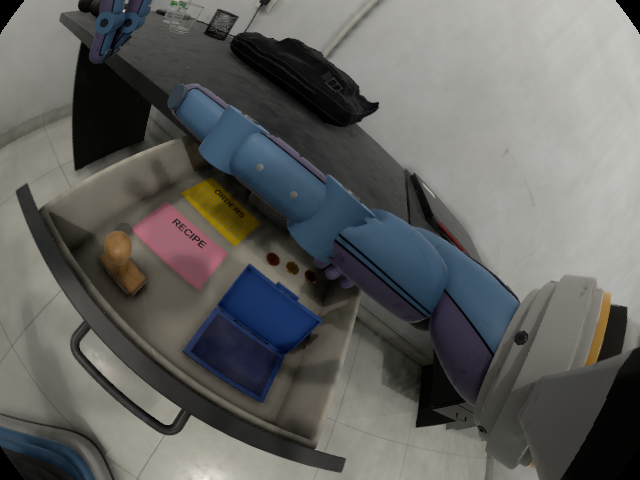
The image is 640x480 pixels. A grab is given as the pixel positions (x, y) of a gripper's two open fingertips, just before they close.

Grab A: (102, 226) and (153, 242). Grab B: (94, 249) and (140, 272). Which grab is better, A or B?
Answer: B

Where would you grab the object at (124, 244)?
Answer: [[98, 260], [141, 250]]

